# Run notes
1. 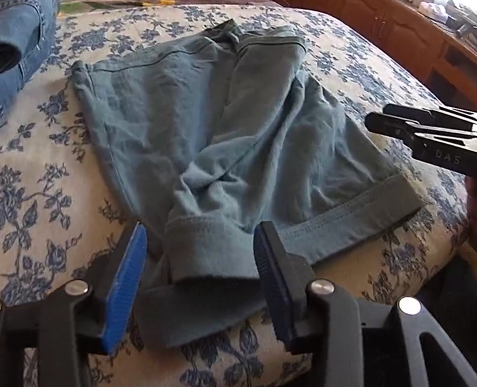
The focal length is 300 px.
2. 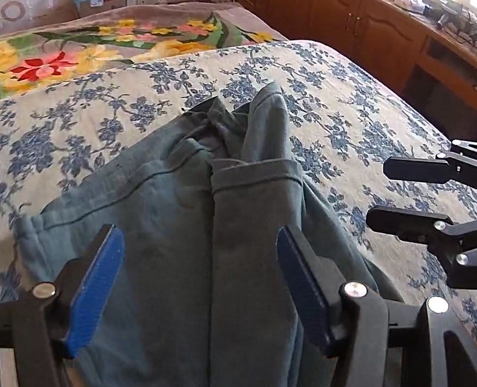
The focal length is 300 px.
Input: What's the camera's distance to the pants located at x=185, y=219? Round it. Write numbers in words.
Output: Eight inches.
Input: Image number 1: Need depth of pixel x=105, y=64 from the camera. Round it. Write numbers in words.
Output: Ten inches.
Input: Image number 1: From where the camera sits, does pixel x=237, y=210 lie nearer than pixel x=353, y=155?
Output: Yes.
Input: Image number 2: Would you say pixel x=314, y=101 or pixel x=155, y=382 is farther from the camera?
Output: Pixel x=314, y=101.
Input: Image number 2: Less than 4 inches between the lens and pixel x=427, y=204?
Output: No.
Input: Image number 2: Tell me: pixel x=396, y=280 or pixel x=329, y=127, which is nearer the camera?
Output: Pixel x=396, y=280.
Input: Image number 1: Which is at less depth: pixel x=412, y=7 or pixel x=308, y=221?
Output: Pixel x=308, y=221.
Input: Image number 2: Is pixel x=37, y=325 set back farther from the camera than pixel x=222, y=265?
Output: No.
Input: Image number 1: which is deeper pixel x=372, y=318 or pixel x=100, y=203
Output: Pixel x=100, y=203.
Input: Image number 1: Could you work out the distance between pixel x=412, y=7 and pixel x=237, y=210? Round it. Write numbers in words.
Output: Sixty-four inches.
